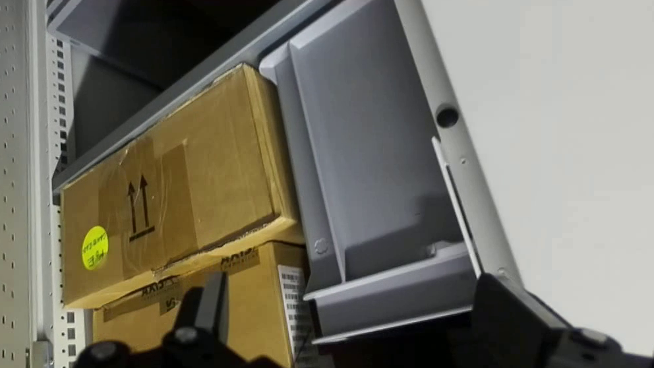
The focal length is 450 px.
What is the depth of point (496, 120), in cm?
28.2
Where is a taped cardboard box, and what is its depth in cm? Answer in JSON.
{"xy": [220, 174], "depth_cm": 50.8}
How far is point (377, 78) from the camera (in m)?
0.414
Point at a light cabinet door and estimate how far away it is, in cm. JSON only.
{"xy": [583, 140], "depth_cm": 25.6}
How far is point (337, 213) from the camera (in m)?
0.415
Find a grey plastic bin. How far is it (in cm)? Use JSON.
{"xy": [373, 127], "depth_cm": 40.7}
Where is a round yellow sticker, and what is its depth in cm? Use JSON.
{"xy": [94, 246], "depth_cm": 64.0}
